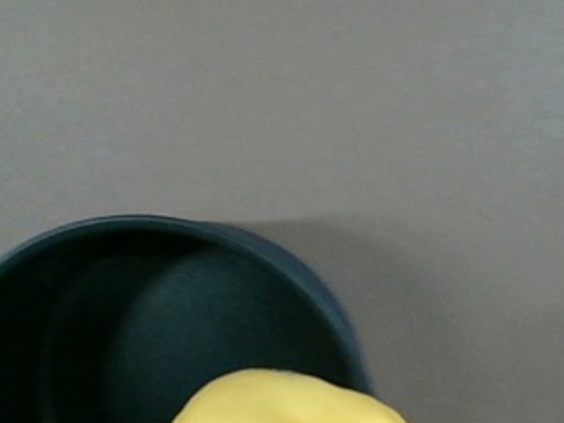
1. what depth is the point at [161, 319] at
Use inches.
It's about 13.7 inches away.
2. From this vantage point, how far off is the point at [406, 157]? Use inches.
The depth is 13.2 inches.
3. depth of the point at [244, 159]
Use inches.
That's 13.5 inches.
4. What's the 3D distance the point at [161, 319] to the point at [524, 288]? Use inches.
~6.7 inches
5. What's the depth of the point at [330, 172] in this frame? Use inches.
The camera is 13.3 inches from the point at [330, 172].
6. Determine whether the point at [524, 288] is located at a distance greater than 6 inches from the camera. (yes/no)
Yes
